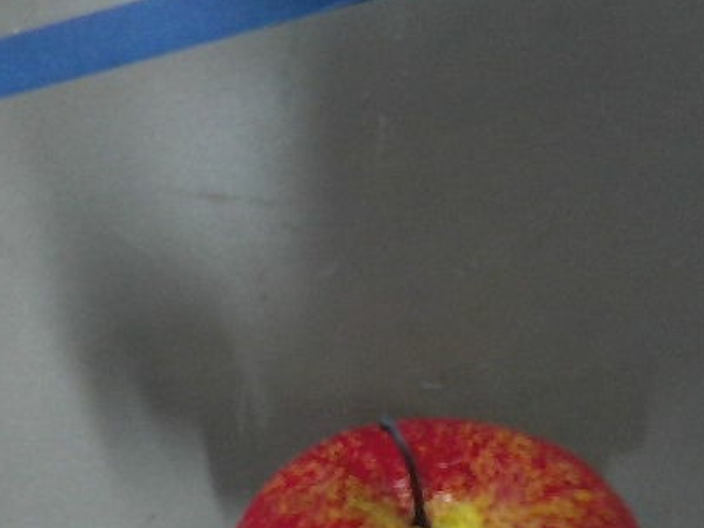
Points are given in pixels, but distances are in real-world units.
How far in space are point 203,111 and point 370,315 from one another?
0.05 meters

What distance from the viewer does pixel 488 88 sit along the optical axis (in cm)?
15.1

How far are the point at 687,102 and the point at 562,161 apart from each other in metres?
0.03

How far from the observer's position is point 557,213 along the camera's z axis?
0.16 m

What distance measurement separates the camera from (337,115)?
0.15 meters

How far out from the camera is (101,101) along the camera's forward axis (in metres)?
0.15

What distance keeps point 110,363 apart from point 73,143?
4.5 centimetres

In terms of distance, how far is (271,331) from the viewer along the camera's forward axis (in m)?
0.17

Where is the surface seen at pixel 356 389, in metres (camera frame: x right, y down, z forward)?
(0.001, 0.026, 0.169)

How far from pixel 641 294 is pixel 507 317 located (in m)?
0.03

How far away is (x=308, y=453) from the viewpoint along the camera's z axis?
152 millimetres

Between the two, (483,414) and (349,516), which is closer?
(349,516)

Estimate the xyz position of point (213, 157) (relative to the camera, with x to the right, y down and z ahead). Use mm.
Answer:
(-26, -20, 156)

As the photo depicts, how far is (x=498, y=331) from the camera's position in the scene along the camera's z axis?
6.46 inches

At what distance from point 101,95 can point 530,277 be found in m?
0.09

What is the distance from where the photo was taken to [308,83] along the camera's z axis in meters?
0.15

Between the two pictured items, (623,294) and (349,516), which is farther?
(623,294)

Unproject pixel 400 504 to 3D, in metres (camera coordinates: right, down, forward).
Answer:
(0.008, 0.041, 0.137)

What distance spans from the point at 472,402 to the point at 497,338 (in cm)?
1.5

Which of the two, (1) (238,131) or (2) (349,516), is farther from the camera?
(1) (238,131)

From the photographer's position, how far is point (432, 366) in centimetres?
16.7
